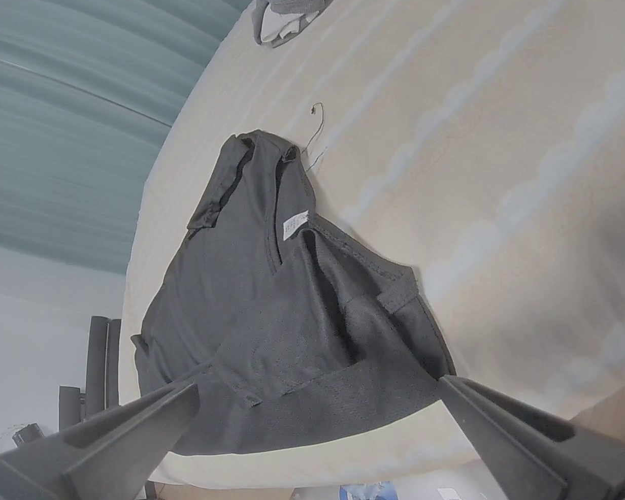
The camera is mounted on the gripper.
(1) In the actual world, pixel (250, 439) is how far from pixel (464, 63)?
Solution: 32.1 cm
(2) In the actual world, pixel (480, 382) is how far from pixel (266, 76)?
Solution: 46.4 cm
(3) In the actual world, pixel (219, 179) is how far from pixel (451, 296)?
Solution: 31.3 cm
